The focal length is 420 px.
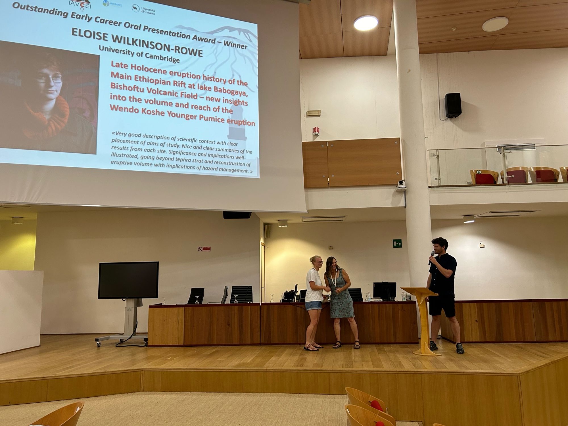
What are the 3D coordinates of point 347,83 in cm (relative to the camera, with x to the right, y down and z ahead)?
(157, -321, 1048)

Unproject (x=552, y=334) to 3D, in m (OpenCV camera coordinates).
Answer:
(4.31, 1.95, 6.80)

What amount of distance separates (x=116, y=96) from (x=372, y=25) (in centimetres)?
603

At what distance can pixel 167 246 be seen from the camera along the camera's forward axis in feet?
30.1

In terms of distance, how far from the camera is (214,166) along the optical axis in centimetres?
588

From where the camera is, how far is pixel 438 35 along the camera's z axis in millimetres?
9711

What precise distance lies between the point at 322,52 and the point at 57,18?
6390 mm

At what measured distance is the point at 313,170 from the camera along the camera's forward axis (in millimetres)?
7828

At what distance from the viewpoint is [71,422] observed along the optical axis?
2.44 meters

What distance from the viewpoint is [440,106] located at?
1033 cm

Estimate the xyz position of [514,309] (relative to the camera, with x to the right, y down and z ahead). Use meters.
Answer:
(3.71, 1.56, 6.84)

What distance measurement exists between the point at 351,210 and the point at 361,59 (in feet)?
14.7

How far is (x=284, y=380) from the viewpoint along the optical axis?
494 centimetres

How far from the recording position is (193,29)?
6.05m

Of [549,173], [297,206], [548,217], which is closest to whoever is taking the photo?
[297,206]

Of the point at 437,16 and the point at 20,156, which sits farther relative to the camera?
the point at 437,16

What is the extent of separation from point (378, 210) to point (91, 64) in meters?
5.46

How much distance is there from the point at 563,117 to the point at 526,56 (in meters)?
1.74

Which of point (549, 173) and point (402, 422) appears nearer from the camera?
point (402, 422)

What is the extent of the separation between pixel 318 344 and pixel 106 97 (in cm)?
485

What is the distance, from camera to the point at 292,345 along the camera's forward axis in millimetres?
6961

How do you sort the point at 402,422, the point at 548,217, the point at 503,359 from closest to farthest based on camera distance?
the point at 402,422, the point at 503,359, the point at 548,217

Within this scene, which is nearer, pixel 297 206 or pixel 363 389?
pixel 363 389
